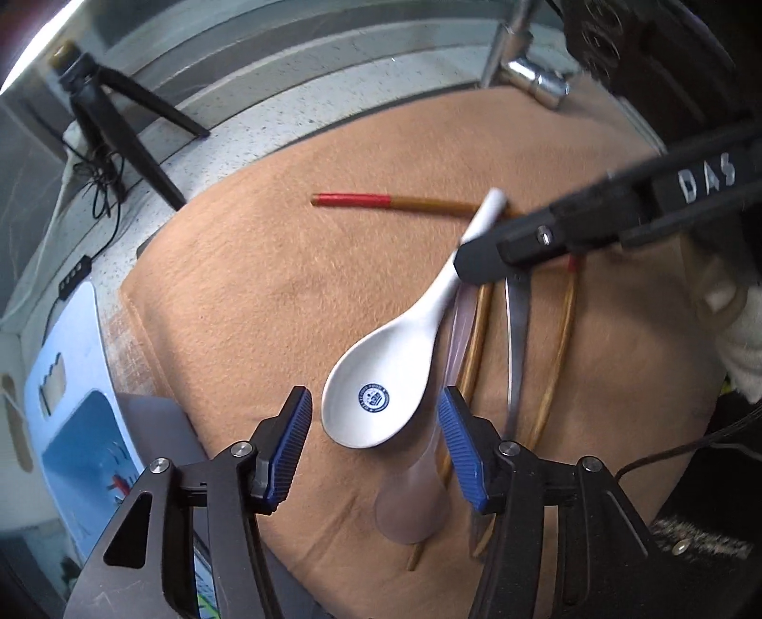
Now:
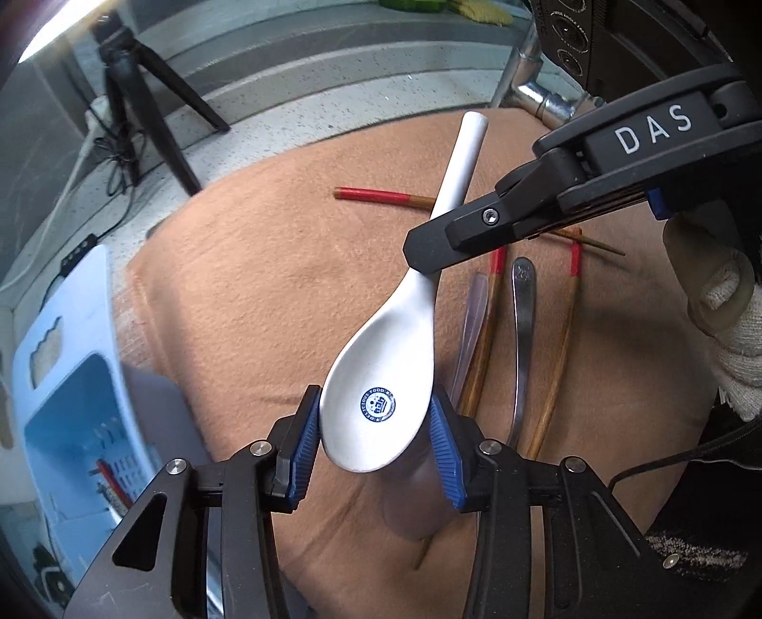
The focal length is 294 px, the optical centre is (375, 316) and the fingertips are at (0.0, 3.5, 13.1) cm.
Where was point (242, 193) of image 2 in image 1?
[220, 208]
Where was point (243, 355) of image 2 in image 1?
[233, 377]
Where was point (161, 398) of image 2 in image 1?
[162, 419]
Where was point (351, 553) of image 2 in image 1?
[349, 557]
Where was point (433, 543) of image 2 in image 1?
[427, 546]
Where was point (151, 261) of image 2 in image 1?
[140, 284]
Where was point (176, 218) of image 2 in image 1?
[160, 238]
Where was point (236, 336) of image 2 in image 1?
[225, 358]
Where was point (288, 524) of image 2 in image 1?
[289, 531]
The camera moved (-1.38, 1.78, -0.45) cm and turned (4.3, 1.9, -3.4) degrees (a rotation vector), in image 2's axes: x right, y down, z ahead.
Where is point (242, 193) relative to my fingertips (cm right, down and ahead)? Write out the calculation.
Same point in image 1: (220, 208)
Lens distortion: noticeable, but triangulation still works here
Corrected for the turn = (220, 208) rotated by (-4.3, -1.9, 3.4) degrees = (218, 222)
Disparity in y = 222 - 193 = 29 px
Pixels from centre = 222 - 316 = -94 px
Depth = (focal length · move down - pixels from centre · move ahead) / disparity = (294 · 1.78 - (-94) · (-0.45)) / 29 = (523.32 - 42.3) / 29 = 481.02 / 29 = 16.6 cm
Right of the camera ≈ -8.8 cm
Down from the camera ≈ -8.1 cm
From the fingertips = (right, down, depth) - fingertips = (-8.8, -8.1, 16.6) - (0.0, 3.5, 13.1) = (-8.8, -11.6, 3.5) cm
Would closing now pinch that exact spot? no
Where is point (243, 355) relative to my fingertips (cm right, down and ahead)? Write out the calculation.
Same point in image 1: (233, 377)
Lens distortion: too large to triangulate
Depth by eye ≈ 14.2 cm
Right of the camera ≈ -6.9 cm
Down from the camera ≈ 2.0 cm
From the fingertips = (right, down, depth) - fingertips = (-6.9, 2.0, 14.2) - (0.0, 3.5, 13.1) = (-6.9, -1.5, 1.1) cm
Would closing now pinch that exact spot? no
